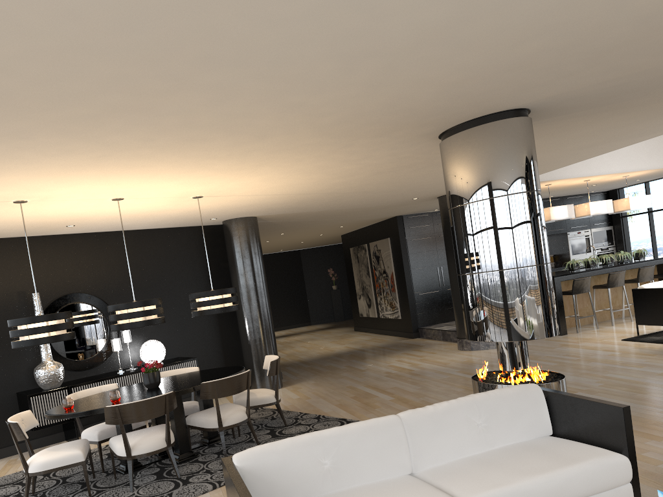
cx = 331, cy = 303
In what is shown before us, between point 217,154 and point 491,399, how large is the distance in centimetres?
282

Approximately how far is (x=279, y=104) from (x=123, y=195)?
2.79 meters

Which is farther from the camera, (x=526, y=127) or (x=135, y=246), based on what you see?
(x=135, y=246)

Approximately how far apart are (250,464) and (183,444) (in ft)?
10.1

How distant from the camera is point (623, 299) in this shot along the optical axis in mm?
10941

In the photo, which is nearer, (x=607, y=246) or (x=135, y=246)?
(x=135, y=246)

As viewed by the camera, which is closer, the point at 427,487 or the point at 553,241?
the point at 427,487

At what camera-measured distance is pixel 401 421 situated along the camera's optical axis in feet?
10.7

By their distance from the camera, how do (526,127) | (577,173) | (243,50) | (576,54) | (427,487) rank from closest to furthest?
1. (243,50)
2. (427,487)
3. (576,54)
4. (526,127)
5. (577,173)

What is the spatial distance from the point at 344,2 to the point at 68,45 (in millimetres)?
1141

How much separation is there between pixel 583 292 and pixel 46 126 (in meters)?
9.23

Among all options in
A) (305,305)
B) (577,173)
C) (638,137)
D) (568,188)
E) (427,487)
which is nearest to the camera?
(427,487)

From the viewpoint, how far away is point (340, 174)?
6310 millimetres

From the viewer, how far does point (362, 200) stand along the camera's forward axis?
29.4ft

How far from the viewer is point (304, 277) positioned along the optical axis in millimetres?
20380

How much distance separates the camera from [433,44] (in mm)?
2927

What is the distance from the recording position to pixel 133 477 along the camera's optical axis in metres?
5.07

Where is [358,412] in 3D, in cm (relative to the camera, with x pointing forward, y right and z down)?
(676, 32, 129)

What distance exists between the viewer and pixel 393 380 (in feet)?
27.3

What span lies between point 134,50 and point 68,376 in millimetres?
6197

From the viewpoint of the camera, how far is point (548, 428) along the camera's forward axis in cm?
349

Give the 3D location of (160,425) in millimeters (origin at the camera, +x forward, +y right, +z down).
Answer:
(5594, -1676, 1197)

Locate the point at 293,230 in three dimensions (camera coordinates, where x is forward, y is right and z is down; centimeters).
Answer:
(1227, -81, -157)
